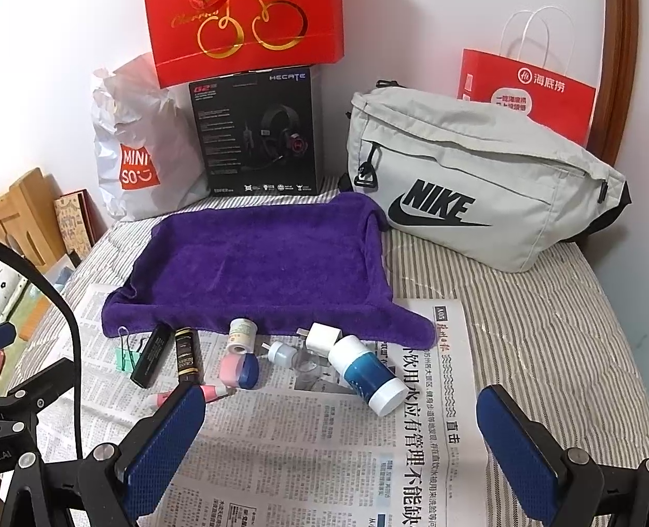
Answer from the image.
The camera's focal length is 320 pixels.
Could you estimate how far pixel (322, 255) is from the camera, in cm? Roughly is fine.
43 cm
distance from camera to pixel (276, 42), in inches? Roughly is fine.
15 in
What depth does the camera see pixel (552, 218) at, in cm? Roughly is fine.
32 cm
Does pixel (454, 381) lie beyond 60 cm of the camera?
No
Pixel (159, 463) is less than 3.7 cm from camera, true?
No
